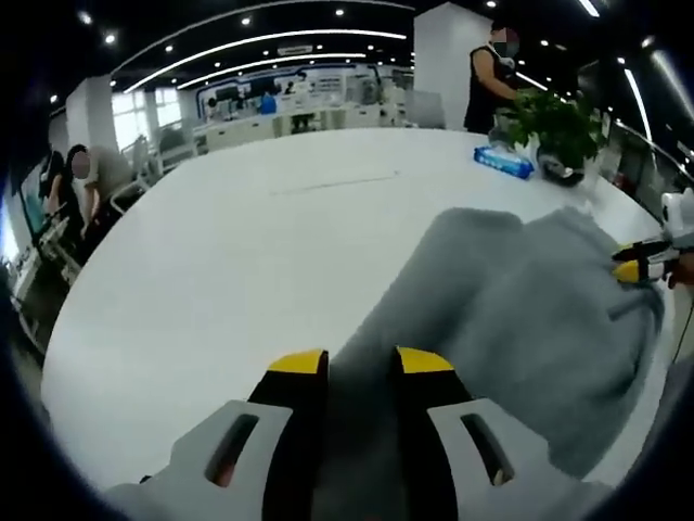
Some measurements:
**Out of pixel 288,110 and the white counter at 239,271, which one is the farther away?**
pixel 288,110

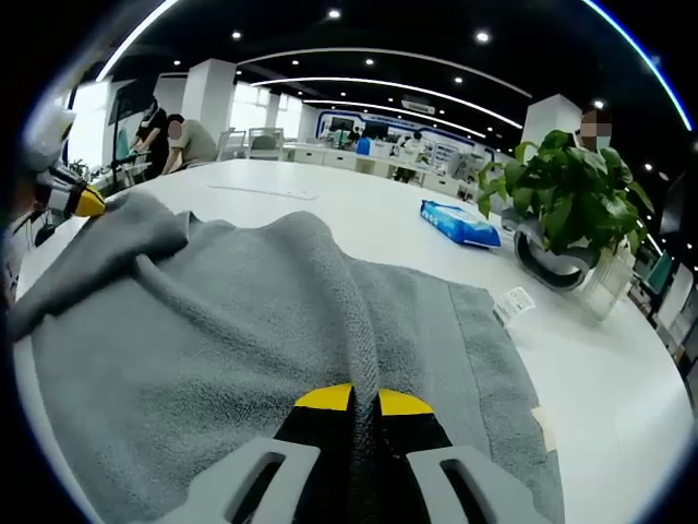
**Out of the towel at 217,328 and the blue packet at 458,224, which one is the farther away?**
blue packet

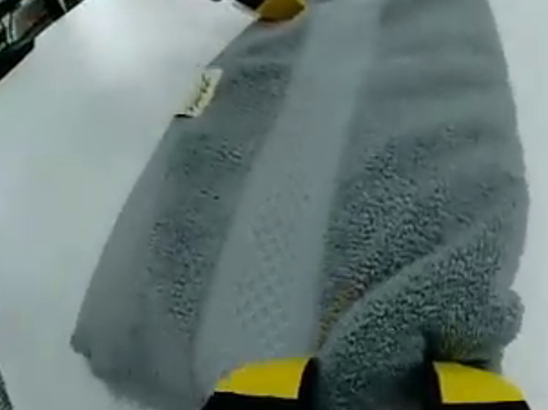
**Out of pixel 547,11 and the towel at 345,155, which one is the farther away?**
pixel 547,11

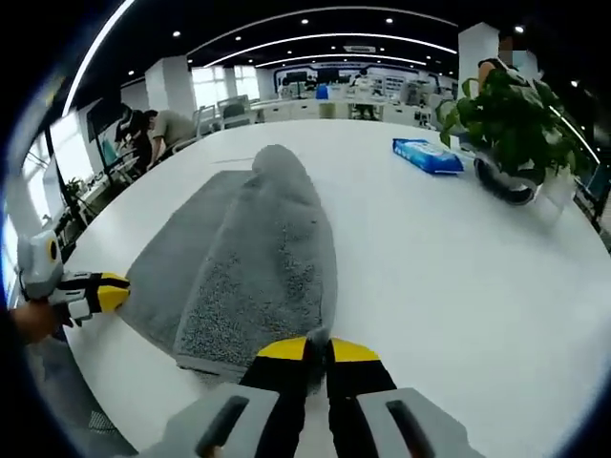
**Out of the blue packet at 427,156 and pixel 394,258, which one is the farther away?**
blue packet at 427,156

